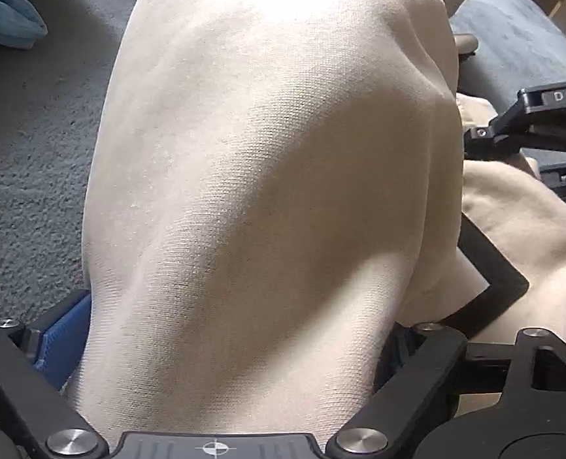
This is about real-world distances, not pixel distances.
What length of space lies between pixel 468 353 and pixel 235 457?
54mm

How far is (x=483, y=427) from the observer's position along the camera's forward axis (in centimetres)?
6.7

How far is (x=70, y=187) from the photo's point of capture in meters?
0.179

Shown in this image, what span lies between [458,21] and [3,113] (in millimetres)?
493

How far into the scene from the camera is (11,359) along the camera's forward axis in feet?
0.255

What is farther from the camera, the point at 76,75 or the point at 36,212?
the point at 76,75

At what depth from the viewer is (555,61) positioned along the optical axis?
0.607m

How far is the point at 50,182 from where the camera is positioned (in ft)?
0.578

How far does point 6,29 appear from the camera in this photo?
0.621ft

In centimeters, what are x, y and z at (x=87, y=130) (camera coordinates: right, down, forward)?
(-8.5, -4.3, 19.9)

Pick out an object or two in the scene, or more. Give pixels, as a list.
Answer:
- beige zip jacket (267, 146)

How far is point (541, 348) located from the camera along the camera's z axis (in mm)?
92

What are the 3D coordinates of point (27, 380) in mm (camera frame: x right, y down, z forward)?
(-42, 27, 73)

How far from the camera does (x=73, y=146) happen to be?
0.191 metres

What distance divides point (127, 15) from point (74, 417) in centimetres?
25.6
